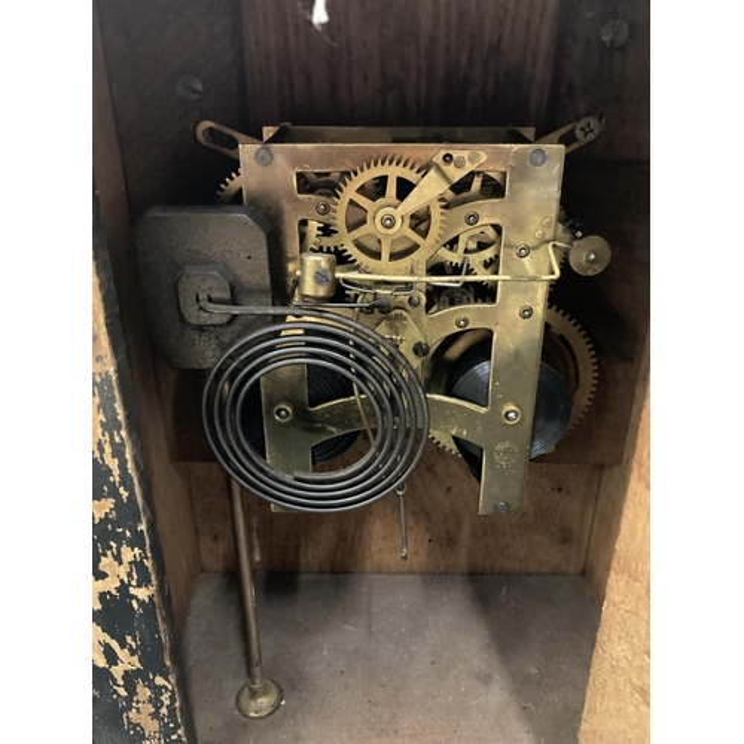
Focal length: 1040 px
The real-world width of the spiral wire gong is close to 0.078 m.
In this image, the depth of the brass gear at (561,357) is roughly 0.417 m.
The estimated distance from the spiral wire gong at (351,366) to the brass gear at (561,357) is 0.104 m.
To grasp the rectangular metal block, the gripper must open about 0.045 m.
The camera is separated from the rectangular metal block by 0.350 m.
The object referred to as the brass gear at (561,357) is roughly 0.074 m long.
